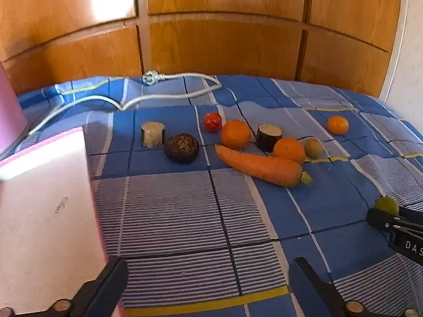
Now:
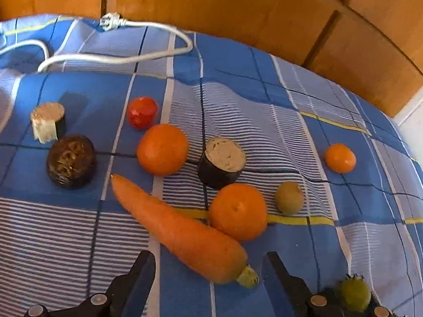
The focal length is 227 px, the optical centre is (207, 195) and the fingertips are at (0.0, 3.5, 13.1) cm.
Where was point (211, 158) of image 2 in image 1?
[264, 131]
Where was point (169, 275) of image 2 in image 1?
[263, 190]
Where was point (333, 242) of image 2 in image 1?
[351, 168]
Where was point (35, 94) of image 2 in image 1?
[129, 121]
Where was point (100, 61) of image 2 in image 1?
[164, 100]
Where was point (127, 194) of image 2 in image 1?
[228, 153]
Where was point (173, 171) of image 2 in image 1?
[244, 144]
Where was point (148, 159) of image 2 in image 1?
[231, 138]
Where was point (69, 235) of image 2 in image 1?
[196, 184]
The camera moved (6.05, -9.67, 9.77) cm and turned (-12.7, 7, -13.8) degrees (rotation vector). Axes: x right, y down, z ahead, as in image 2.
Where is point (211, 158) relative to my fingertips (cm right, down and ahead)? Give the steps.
Same point in image 1: (264, 131)
Lens distortion: small
Without the rotation = (264, 131) rotated by (12.7, -7, 13.8) degrees = (259, 89)
Shift in y = 89 - 158 = -69 px
Pixels from centre = 89 - 195 = -106 px
Depth = (focal length * move down - pixels from centre * move ahead) / shift = (227 * (-9.67) - (-106) * 9.77) / (-69) = (-2195.09 - (-1035.62)) / (-69) = -1159.47 / (-69) = 16.8 cm
Right of the camera = (x - centre x) * depth / focal length = (211 - 207) * 16.8 / 227 = 0.3 cm
Down from the camera = (y - centre y) * depth / focal length = (158 - 195) * 16.8 / 227 = -2.7 cm
From the fingertips = (right, down, depth) - fingertips = (0.3, -2.7, 16.8) - (0.0, 3.5, 13.1) = (0.3, -6.2, 3.7) cm
Is that point where the fingertips would close? no
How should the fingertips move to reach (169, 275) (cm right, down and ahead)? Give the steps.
Same point in image 1: (263, 190)
Lens distortion: small
Without the rotation = (263, 190) rotated by (12.7, -7, 13.8) degrees = (241, 150)
Shift in y = 150 - 275 = -125 px
Pixels from centre = 150 - 195 = -45 px
Depth = (focal length * move down - pixels from centre * move ahead) / shift = (227 * (-9.67) - (-45) * 9.77) / (-125) = (-2195.09 - (-439.65)) / (-125) = -1755.44 / (-125) = 14.0 cm
Right of the camera: about -2.5 cm
Down from the camera: about 5.3 cm
From the fingertips = (right, down, depth) - fingertips = (-2.5, 5.3, 14.0) - (0.0, 3.5, 13.1) = (-2.5, 1.8, 0.9) cm
Is that point where the fingertips would close? no
